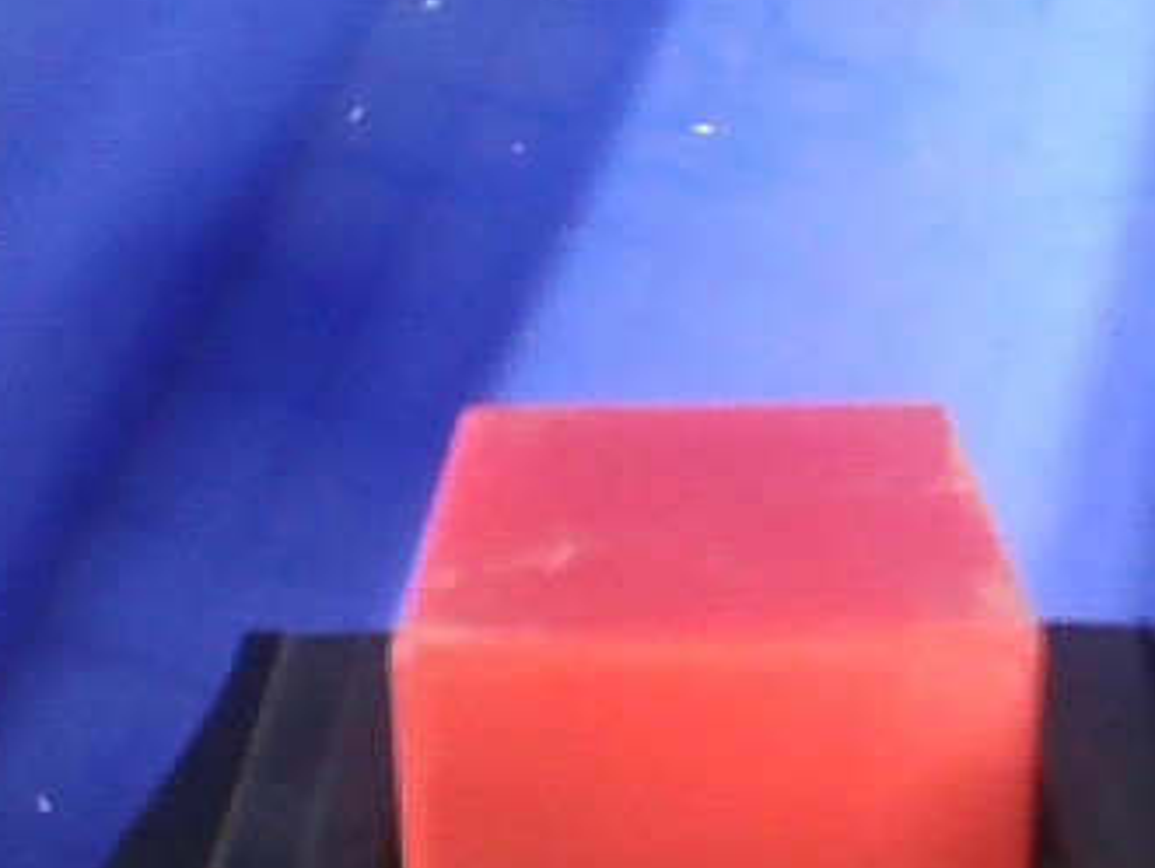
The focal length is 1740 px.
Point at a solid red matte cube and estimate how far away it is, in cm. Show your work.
Location: (719, 649)
Edge pixels: (400, 785), (1034, 785)
Size in the image = 1034 - 400 = 634 px
Real size ≈ 3.4 cm
Depth = focal length × real size / size in the image = 1740 × 3.4 / 634 = 9.3 cm
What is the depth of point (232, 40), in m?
0.358
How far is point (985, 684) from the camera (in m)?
0.094
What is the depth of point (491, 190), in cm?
39.3
